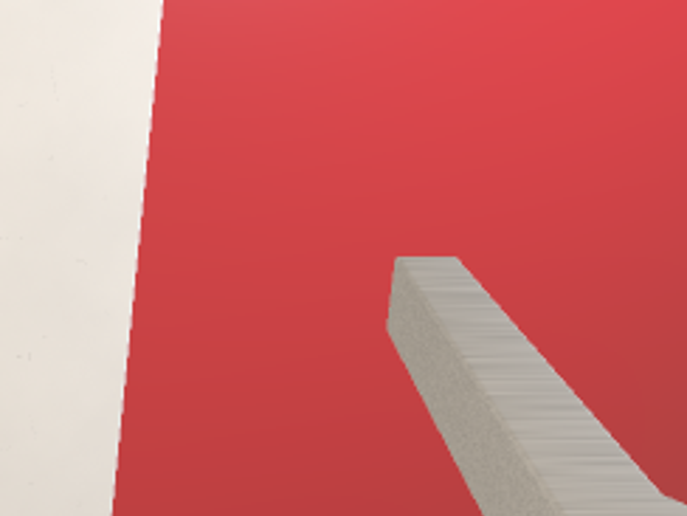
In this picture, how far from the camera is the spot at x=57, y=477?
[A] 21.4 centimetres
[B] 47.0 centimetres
[B] 47.0 centimetres
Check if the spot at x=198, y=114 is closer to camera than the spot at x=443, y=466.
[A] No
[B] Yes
[B] Yes
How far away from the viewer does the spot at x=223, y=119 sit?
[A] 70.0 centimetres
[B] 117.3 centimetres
[B] 117.3 centimetres
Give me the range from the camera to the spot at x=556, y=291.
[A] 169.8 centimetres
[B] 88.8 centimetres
[A] 169.8 centimetres
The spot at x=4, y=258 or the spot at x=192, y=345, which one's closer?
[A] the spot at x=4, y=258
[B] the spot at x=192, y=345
[A] the spot at x=4, y=258
